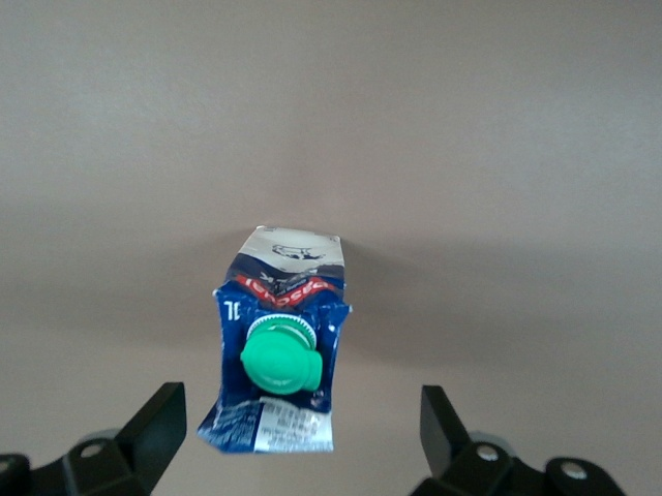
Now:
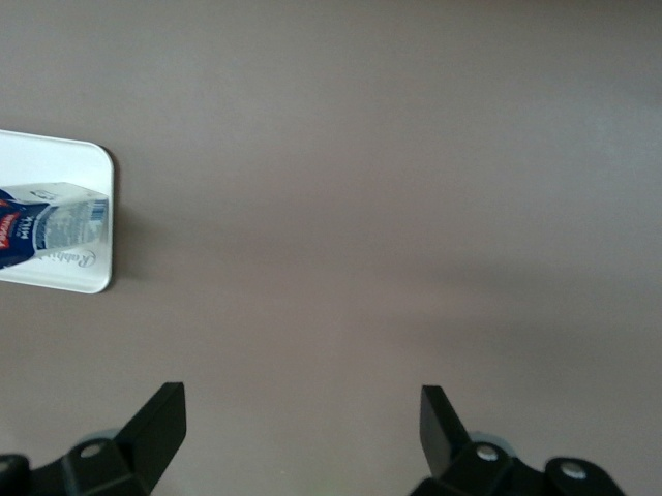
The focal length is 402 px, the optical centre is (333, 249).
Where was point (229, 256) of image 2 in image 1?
[81, 337]
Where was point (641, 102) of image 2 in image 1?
out of view
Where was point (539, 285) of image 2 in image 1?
[542, 363]
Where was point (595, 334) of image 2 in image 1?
[619, 426]
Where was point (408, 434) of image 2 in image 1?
out of view
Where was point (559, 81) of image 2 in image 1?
[570, 66]
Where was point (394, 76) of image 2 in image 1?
[322, 58]
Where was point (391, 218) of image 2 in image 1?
hidden
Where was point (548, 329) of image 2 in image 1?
[556, 421]
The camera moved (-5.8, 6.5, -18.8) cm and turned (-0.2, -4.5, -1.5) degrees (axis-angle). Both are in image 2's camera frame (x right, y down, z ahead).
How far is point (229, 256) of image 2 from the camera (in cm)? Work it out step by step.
Same point in image 1: (81, 337)
Lens distortion: small
Corrected for the turn = (81, 337) rotated by (0.2, 4.5, 1.5) degrees = (121, 326)
Shift in x = 121 - 229 = -108 px
Pixels from centre = 121 - 333 = -212 px
Depth = (focal length * move right - pixels from centre * move ahead) / shift = (402 * (-5.8) - (-212) * (-18.8)) / (-108) = (-2331.6 - 3985.6) / (-108) = -6317.2 / (-108) = 58.5 cm
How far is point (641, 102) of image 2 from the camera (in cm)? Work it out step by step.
Same point in image 1: out of view, so can't triangulate
Depth by eye ~ 50.2 cm
